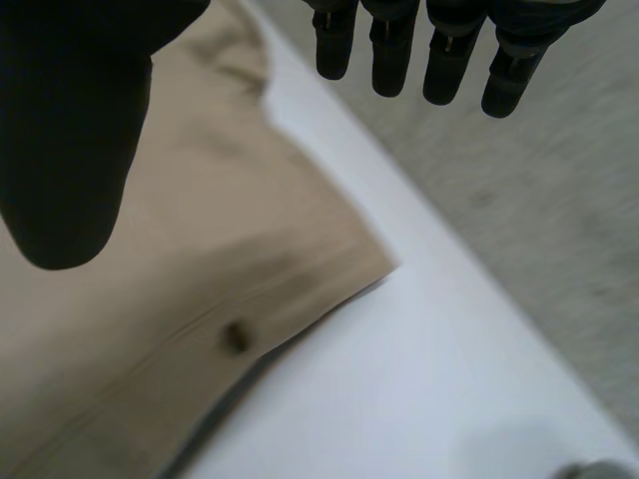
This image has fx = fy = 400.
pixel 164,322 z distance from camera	22 cm.
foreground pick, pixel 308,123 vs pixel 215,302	Pixel 215,302.
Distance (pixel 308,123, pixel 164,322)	40 cm.
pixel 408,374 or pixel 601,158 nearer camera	Pixel 408,374.
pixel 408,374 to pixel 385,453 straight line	8 cm.
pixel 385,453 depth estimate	26 cm.
